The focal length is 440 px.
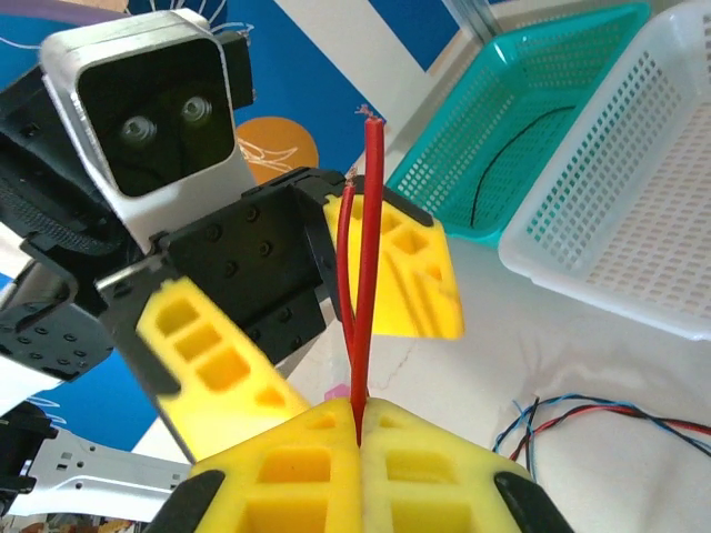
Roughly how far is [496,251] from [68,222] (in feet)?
1.71

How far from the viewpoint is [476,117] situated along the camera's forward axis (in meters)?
0.71

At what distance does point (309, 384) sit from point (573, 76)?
24.81 inches

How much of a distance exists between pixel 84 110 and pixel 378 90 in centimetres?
67.6

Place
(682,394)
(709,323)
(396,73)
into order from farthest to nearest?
(396,73)
(682,394)
(709,323)

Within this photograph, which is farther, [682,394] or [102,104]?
[682,394]

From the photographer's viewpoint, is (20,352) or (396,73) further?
(396,73)

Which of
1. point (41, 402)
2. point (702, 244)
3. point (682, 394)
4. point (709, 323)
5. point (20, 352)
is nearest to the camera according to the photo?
point (20, 352)

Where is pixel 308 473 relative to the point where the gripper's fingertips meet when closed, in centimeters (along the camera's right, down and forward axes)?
(-0.9, 0.1, -2.1)

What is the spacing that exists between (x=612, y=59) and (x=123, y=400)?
32.05 inches

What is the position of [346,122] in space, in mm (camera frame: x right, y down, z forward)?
(-12, -240, 728)

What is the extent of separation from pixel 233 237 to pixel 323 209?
0.114ft

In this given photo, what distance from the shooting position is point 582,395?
1.369 feet

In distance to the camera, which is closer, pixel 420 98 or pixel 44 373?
pixel 44 373

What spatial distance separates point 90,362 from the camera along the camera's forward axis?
0.803ft

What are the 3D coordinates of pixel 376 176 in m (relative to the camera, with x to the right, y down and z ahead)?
(0.004, -0.016, 0.077)

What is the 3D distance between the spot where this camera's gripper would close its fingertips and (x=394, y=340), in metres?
0.56

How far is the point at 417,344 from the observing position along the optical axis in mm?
611

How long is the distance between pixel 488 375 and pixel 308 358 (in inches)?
14.01

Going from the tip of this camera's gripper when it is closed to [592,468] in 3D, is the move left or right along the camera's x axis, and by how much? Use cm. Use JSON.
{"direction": "right", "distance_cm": 21.3}

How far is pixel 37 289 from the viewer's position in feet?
0.73

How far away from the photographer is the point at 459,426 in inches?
19.62

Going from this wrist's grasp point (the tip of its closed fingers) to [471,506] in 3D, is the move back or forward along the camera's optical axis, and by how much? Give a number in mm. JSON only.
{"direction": "back", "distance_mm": 36}

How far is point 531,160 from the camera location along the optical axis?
641 millimetres

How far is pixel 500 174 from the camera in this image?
67.2 cm

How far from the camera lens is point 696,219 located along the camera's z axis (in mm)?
433

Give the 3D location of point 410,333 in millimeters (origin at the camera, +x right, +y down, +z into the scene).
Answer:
(20, 24, 155)
